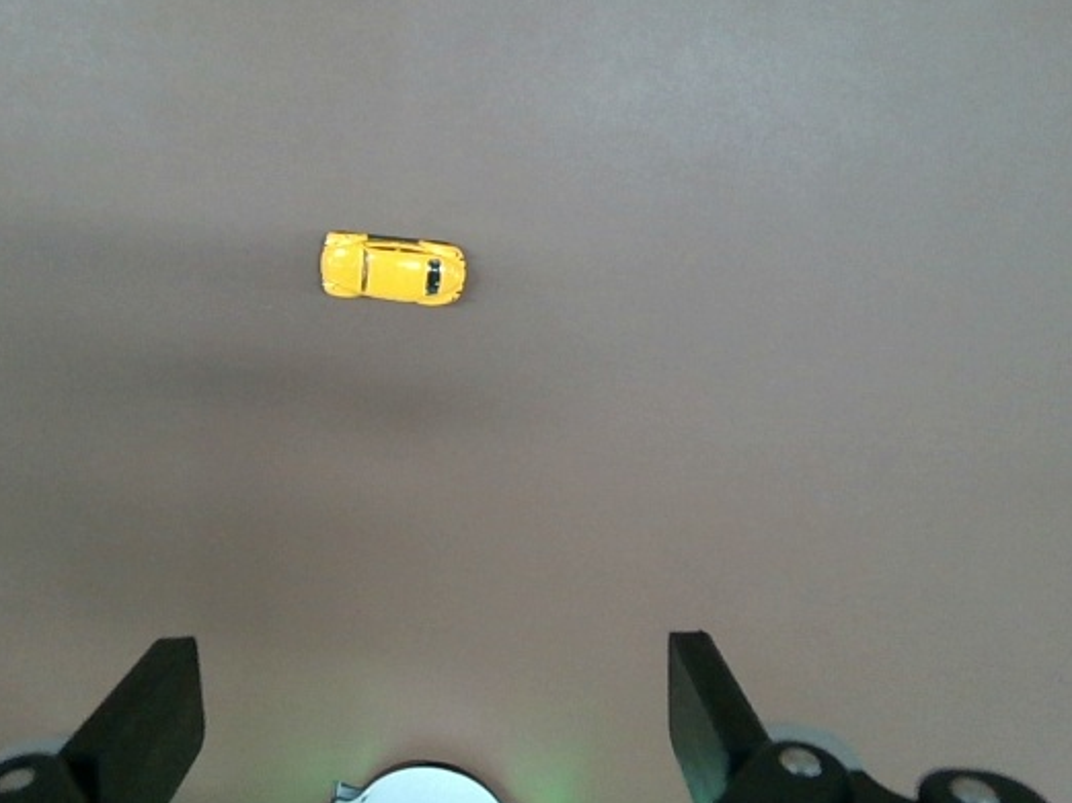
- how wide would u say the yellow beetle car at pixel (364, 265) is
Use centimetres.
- about 4.5 cm
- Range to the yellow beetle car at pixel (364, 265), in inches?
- about 21.9 in
